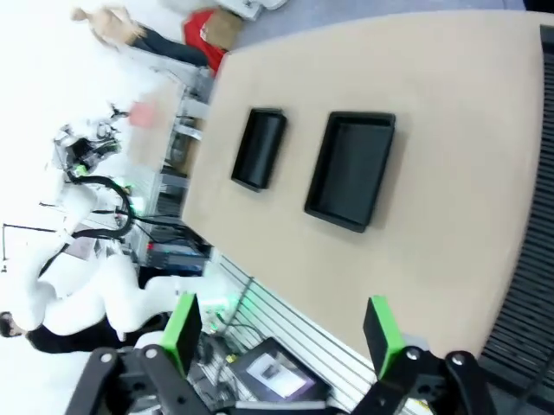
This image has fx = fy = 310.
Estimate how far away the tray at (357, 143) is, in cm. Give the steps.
Physical size: about 19.1 cm
Edges: (334, 223), (365, 113)
Size in pixels = sqrt((365 - 334)^2 + (223 - 113)^2) = 114 px
Distance = focal length * physical size / size in pixels = 310 * 19.1 / 114 = 51.9 cm
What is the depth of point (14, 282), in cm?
60.6
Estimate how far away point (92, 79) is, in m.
2.724
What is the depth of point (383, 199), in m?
0.467
